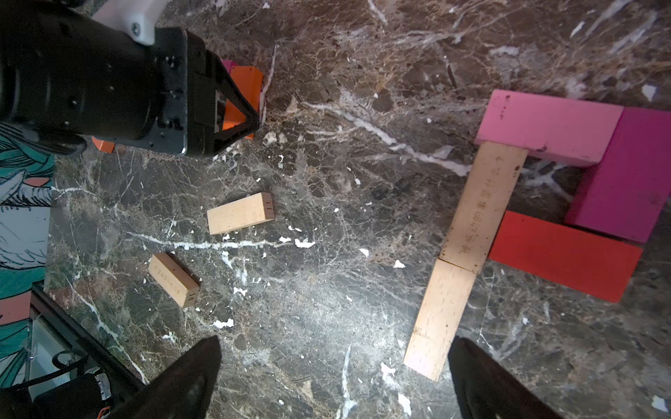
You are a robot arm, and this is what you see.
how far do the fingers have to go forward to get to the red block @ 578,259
43 mm along the approach axis.
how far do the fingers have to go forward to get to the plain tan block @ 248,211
140 mm along the approach axis.
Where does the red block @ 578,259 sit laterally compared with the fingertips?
133 mm to the right, roughly.
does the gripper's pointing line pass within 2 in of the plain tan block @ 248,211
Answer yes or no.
no
